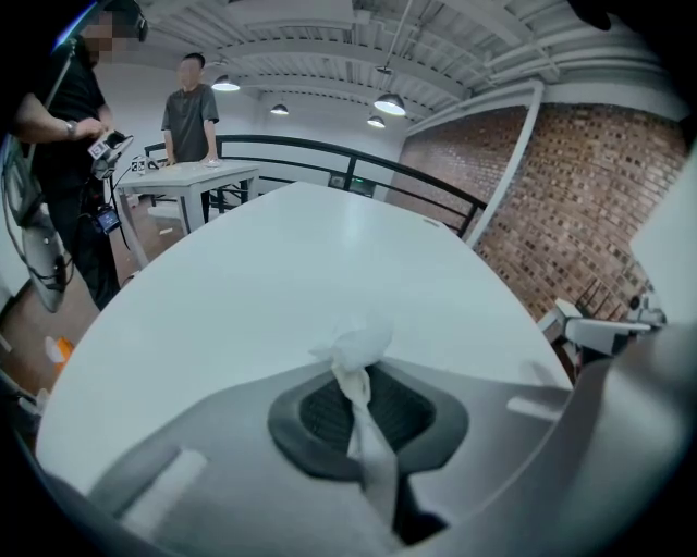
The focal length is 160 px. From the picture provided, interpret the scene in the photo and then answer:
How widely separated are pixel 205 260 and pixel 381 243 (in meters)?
0.259

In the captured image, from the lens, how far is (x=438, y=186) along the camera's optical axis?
135.4cm

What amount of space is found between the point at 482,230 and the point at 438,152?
2.257 meters

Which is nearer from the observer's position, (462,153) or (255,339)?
(255,339)

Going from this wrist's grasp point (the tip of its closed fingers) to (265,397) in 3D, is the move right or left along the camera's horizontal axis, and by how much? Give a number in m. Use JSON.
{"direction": "left", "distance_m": 0.060}

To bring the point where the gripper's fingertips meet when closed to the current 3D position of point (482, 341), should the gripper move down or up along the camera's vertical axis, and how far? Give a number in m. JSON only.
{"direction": "down", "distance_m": 0.025}

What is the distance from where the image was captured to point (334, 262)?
20.2 centimetres

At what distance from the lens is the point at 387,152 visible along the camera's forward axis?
4747 mm

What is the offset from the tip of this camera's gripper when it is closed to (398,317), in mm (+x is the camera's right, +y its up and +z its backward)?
(36, 11, -49)

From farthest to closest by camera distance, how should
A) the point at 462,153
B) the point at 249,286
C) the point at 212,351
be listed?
the point at 462,153, the point at 249,286, the point at 212,351

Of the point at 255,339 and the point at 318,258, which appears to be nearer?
the point at 255,339

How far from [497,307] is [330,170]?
158.4 cm

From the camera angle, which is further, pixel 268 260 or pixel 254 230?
pixel 254 230

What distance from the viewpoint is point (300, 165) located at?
1297 mm

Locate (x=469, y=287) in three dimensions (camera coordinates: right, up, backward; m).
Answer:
(0.199, -0.022, -0.248)

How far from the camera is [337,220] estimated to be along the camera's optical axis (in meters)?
0.315

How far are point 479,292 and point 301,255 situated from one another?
11.63 inches

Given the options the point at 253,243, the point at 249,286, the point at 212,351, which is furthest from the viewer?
the point at 253,243

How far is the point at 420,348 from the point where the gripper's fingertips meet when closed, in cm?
5.8

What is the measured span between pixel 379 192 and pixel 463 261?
20.216ft

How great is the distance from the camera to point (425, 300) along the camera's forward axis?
0.190 metres

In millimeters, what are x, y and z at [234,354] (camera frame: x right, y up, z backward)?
(-80, -53, -90)

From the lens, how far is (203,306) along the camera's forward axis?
0.345 feet

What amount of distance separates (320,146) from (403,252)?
4.675ft

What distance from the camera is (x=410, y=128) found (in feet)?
12.866

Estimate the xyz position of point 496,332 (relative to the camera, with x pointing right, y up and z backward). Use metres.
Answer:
(0.193, -0.078, -0.175)

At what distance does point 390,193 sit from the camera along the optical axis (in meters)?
5.031
